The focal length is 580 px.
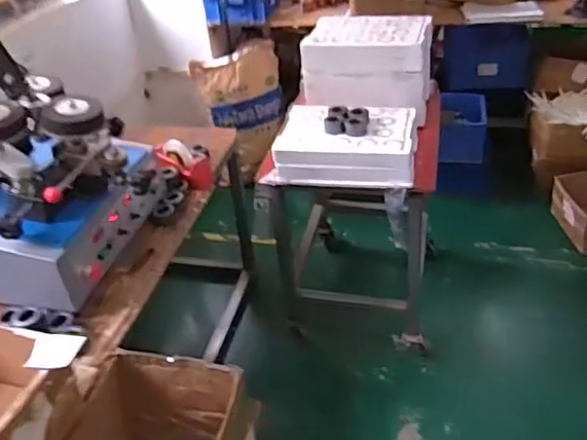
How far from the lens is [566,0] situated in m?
2.46

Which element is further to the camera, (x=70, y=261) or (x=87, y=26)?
(x=87, y=26)

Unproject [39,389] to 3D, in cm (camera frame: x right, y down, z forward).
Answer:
(-42.1, 27.1, 100.0)

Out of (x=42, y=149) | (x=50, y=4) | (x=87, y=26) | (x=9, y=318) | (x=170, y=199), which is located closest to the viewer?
(x=9, y=318)

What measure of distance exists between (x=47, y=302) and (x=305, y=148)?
76.8 cm

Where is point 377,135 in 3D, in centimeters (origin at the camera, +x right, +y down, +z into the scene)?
(22.9, -24.0, 158.5)

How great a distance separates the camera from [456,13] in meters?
2.47

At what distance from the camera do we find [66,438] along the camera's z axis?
1.10 metres

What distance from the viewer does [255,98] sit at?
2.63m

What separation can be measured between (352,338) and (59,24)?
5.797 feet

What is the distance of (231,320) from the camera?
2109mm

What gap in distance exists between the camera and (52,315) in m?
1.31

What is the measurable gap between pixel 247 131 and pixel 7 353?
1.77m

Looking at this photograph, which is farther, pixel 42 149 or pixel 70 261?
pixel 42 149

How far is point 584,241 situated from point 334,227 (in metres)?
0.94

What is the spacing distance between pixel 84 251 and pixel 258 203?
1.840 feet

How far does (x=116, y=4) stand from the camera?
8.456 ft

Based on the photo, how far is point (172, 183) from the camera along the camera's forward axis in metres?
1.71

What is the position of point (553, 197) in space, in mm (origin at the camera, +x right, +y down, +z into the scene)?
(1057, -106, 2411)

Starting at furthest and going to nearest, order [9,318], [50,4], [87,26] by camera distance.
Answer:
[87,26] → [50,4] → [9,318]

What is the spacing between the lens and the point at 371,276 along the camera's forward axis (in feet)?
8.31

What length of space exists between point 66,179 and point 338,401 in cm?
111.0

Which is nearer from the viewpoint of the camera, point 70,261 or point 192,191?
point 70,261
